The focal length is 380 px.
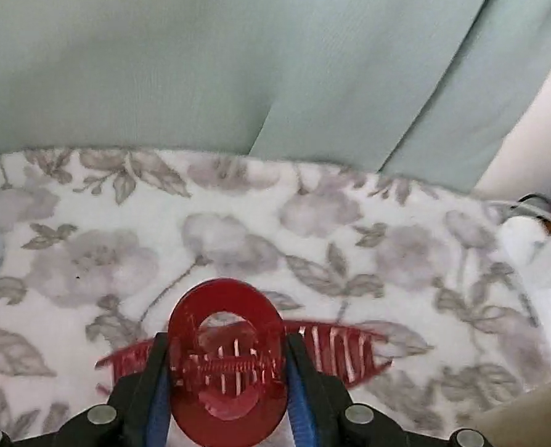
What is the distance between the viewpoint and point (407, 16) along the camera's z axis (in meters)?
0.238

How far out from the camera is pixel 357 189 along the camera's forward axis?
0.336m

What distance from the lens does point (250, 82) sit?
0.290 meters

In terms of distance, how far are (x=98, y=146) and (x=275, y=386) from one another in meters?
0.273

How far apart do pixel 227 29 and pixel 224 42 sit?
12mm

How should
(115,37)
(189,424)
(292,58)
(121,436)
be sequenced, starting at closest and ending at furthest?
(121,436) < (189,424) < (115,37) < (292,58)

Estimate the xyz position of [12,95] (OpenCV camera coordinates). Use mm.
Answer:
(-201, -105, 232)

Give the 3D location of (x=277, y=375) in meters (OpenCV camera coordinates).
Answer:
(0.001, 0.047, 0.111)

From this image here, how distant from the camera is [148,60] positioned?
9.87 inches

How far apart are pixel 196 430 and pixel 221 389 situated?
0.016m

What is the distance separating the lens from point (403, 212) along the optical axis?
0.331 m

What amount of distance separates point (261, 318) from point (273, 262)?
0.447ft

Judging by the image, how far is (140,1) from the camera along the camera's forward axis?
0.688 feet

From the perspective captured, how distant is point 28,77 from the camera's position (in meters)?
0.225

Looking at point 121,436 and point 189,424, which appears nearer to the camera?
point 121,436

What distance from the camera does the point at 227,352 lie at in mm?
114

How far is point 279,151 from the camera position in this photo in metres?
0.338

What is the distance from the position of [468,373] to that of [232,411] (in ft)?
0.661

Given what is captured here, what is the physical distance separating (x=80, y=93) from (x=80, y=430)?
26.0 cm

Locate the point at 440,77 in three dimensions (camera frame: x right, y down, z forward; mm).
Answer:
(152, -131, 303)

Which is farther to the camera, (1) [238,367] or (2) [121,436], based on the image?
(1) [238,367]

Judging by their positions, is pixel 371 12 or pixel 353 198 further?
pixel 353 198

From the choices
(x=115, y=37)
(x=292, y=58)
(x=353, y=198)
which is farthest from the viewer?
(x=353, y=198)
